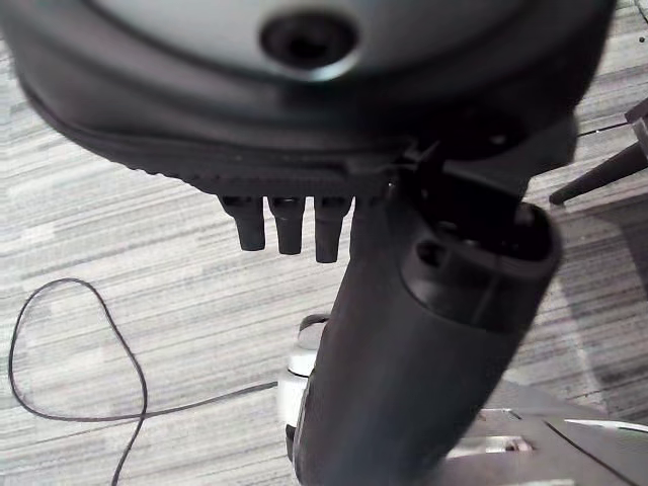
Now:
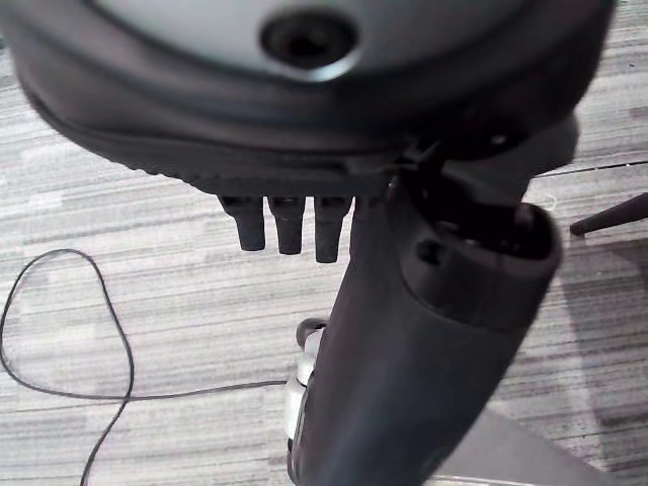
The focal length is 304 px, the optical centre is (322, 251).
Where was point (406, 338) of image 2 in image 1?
[399, 342]
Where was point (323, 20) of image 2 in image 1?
on the gripper
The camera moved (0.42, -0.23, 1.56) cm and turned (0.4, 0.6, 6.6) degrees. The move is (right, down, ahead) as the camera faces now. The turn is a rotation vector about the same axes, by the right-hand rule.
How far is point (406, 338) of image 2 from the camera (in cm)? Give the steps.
Match in image 1: (399, 342)
Lens distortion: small
Without the rotation = (399, 342) rotated by (-0.4, -0.6, -6.6) degrees = (406, 335)
Parallax in y = 335 - 338 = -3 px, too small to triangulate
Depth ~ 59.6 cm
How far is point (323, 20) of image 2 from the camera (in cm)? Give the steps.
Match in image 1: it moves with the camera, so can't triangulate
Depth ~ 3.9 cm
